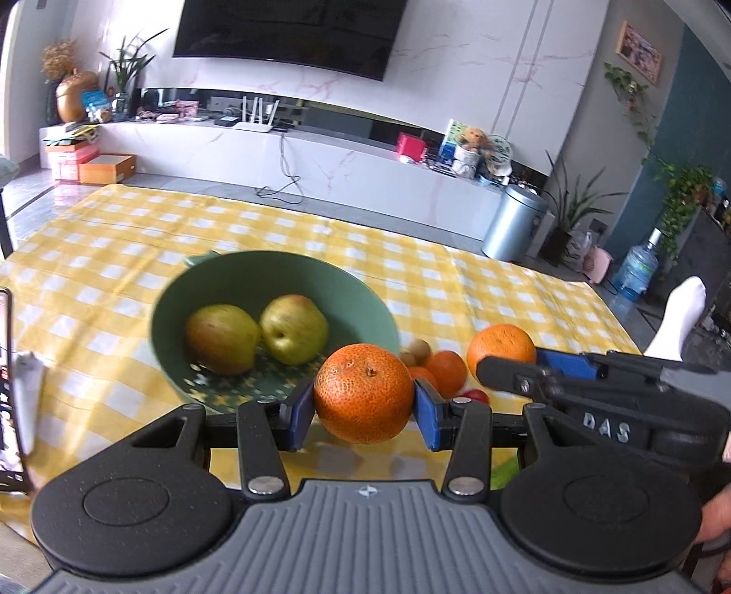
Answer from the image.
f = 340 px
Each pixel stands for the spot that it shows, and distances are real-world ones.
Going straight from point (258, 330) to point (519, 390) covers 0.221 meters.
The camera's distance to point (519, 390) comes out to 0.167 meters.
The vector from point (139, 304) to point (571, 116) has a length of 2.377 meters.
